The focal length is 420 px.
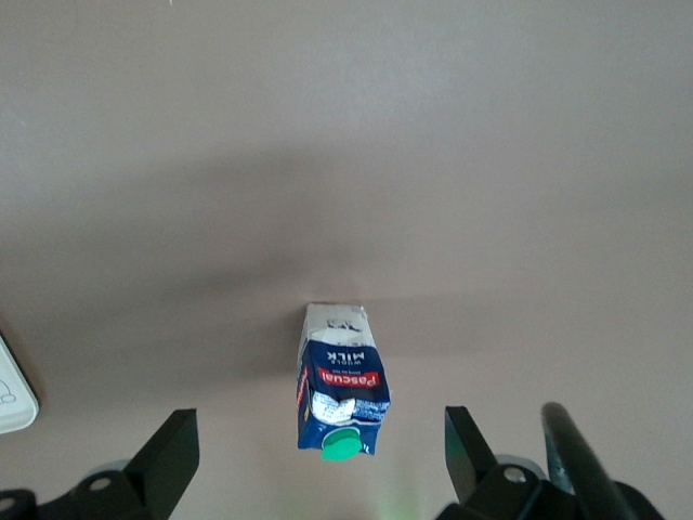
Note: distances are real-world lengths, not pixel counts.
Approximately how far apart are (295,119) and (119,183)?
20.9 centimetres

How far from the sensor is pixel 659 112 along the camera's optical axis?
0.467 metres

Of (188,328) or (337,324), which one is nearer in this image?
(337,324)

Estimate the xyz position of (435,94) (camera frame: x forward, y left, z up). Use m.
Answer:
(0.450, -0.093, 0.180)

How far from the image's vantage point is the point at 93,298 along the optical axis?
0.508m

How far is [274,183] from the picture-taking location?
0.473 meters

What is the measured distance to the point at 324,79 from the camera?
0.440 meters

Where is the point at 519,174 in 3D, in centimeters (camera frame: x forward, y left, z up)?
(48.3, -19.7, 10.0)

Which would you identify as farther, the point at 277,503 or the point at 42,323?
the point at 277,503

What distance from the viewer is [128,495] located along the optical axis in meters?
0.100

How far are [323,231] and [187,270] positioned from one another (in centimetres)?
17.0

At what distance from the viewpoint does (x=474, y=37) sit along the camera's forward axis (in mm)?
433

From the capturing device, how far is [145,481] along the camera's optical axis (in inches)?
4.45

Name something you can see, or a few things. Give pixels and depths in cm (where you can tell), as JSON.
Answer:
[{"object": "tray", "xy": [13, 395]}, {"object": "milk", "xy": [341, 395], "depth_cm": 34.7}]

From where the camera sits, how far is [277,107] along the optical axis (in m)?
0.447

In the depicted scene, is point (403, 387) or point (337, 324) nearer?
point (337, 324)

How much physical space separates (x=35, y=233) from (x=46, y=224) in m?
0.018

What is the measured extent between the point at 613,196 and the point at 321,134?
0.354 meters
